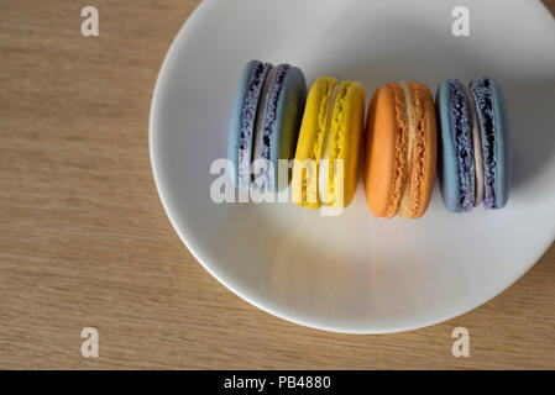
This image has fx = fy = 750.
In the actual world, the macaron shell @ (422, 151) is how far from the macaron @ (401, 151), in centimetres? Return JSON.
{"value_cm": 0.7}
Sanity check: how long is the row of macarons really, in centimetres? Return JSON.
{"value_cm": 9.3}
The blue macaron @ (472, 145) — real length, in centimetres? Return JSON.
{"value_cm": 4.0}
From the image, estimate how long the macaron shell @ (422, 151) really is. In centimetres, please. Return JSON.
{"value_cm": 4.3}
